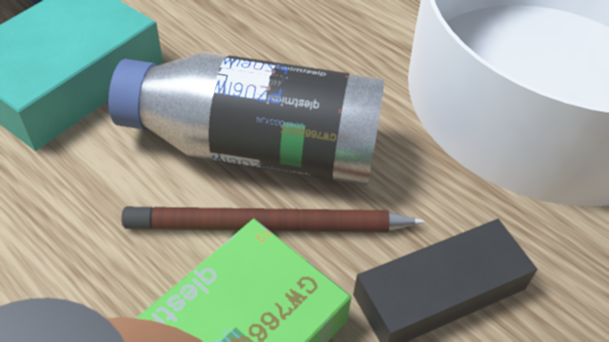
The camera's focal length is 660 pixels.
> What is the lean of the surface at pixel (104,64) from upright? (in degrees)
0 deg
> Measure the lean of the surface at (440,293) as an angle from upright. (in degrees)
90 deg
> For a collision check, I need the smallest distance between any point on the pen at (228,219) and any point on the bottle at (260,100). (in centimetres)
1.1 cm
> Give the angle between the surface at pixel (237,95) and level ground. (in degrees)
28 deg
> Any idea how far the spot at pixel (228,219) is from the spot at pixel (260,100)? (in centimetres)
5.1 cm
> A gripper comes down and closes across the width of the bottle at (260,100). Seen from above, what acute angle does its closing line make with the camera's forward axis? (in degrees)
10 deg
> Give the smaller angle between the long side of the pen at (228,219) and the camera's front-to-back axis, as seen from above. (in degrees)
87 deg
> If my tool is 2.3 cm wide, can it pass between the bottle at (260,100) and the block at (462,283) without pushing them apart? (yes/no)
yes
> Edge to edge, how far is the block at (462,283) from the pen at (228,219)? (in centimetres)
1.6 cm
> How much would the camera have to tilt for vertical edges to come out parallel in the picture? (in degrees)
51 deg
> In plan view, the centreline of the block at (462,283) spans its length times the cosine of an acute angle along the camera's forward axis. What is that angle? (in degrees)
62 deg
